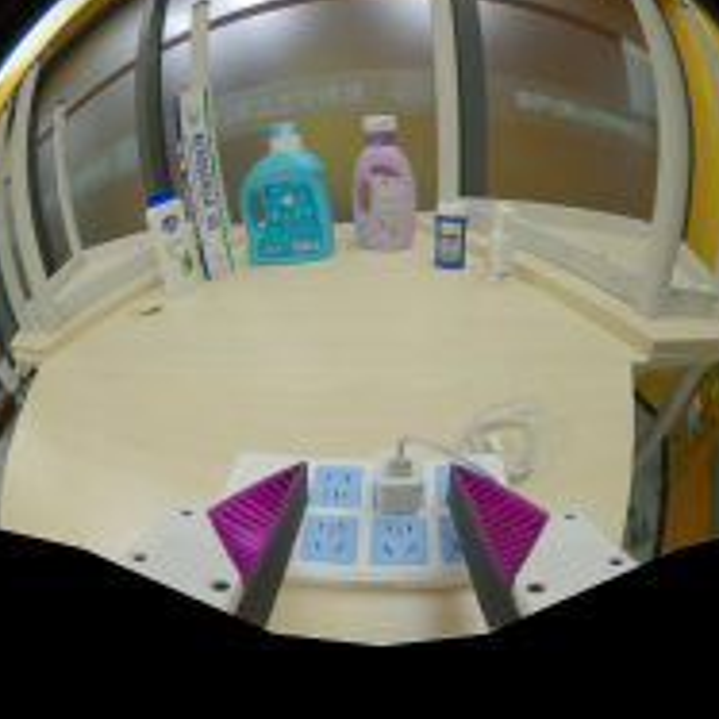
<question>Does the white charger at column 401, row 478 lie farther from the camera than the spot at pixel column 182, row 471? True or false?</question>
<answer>false</answer>
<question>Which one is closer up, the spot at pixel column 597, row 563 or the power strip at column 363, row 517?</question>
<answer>spot at pixel column 597, row 563</answer>
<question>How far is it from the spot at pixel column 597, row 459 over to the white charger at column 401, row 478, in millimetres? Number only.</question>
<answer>194</answer>
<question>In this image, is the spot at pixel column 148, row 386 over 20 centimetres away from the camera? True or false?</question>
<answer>true</answer>
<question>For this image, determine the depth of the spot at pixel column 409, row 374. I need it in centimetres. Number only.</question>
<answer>35</answer>
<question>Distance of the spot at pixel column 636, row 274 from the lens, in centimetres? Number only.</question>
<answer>35</answer>
